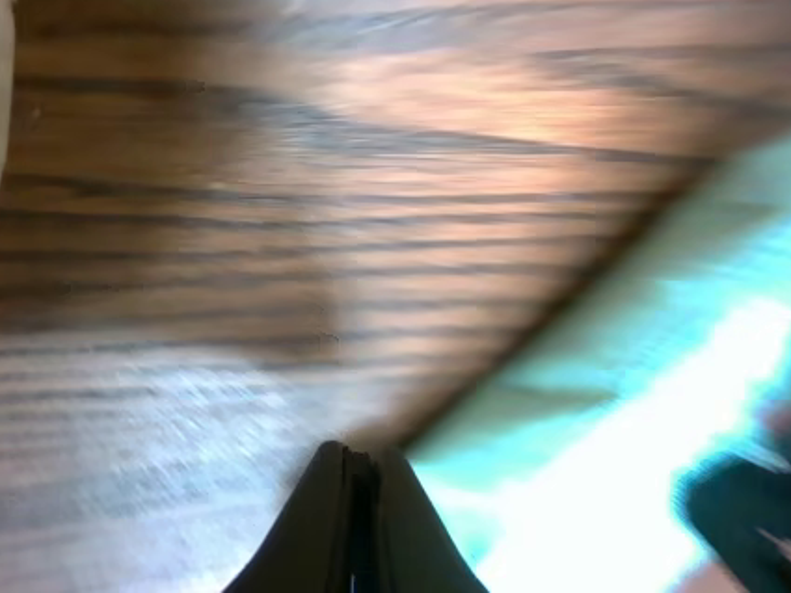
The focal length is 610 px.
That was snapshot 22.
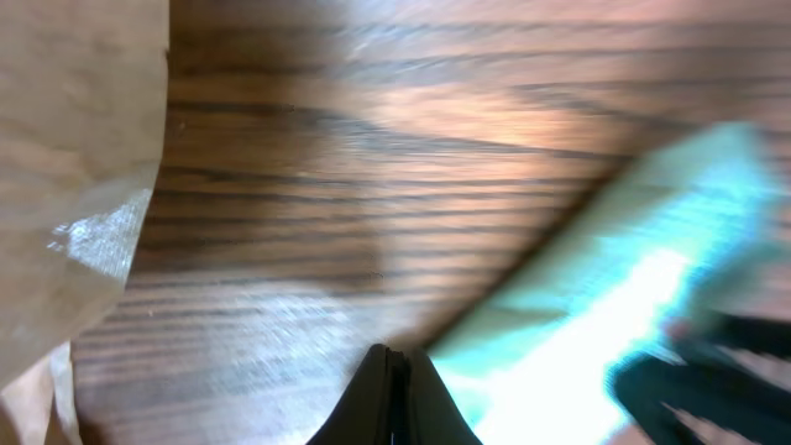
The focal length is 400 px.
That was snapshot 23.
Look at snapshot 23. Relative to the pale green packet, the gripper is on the left.
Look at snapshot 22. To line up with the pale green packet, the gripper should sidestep right.
